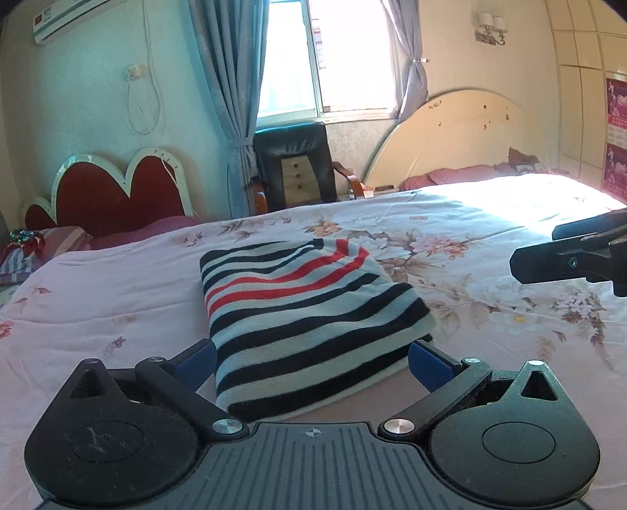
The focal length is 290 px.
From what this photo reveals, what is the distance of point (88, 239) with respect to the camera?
133.1cm

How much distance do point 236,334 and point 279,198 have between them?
1.49m

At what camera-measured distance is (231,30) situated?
1.18m

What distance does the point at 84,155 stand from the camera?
1284 mm

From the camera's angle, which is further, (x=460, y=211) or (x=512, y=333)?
(x=460, y=211)

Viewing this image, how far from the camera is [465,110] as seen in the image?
1709 mm

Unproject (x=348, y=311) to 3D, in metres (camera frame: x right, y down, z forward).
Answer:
(0.032, 0.037, 0.276)

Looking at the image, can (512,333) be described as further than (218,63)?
No

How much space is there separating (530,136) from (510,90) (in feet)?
1.54

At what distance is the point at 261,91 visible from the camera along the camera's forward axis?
1.53 m

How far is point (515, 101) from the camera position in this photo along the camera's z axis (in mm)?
1708

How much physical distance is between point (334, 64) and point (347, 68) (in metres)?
0.09

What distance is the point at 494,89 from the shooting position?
64.72 inches

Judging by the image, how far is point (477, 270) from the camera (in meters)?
0.39

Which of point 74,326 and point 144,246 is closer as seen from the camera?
point 74,326

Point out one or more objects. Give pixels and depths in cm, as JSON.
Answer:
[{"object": "floral bed", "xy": [470, 243], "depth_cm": 46.2}, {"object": "folded striped sweater", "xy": [306, 314], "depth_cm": 27.4}]

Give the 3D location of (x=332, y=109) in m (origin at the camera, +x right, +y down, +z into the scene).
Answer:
(0.109, -1.032, 1.670)

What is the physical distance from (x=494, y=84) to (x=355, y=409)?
251.5 cm
